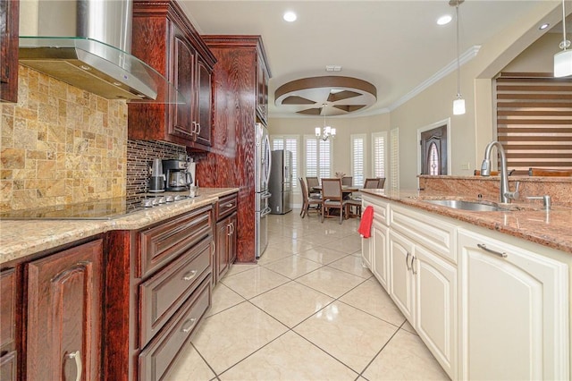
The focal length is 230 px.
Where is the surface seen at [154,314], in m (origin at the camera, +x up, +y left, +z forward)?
(-0.53, 0.56, 1.00)

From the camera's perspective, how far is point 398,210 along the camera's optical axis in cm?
171

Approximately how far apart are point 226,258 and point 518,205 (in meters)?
2.29

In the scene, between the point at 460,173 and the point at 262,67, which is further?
the point at 460,173

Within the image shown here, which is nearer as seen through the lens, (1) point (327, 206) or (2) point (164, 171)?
(2) point (164, 171)

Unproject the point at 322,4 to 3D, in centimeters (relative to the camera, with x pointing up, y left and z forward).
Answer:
(203, -40, 257)

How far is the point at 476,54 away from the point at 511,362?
423 centimetres

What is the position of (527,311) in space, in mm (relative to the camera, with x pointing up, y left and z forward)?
(-379, -757, 736)

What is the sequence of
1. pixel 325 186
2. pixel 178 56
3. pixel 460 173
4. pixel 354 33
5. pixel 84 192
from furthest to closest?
pixel 325 186
pixel 460 173
pixel 354 33
pixel 178 56
pixel 84 192

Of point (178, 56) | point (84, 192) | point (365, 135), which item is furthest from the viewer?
point (365, 135)

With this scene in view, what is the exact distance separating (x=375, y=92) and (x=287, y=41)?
8.45ft

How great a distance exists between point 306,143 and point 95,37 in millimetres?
6468

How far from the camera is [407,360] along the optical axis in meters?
1.31

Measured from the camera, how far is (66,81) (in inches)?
51.5

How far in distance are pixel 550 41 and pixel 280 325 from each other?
210 inches

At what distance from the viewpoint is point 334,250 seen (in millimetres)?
3275

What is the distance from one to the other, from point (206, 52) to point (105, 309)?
2479 millimetres

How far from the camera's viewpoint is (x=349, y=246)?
3467 mm

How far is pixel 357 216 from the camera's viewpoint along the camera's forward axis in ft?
18.5

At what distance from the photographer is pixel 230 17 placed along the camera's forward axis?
108 inches

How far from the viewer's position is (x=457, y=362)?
1.07 m

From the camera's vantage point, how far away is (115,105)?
171 cm

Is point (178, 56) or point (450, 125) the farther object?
point (450, 125)
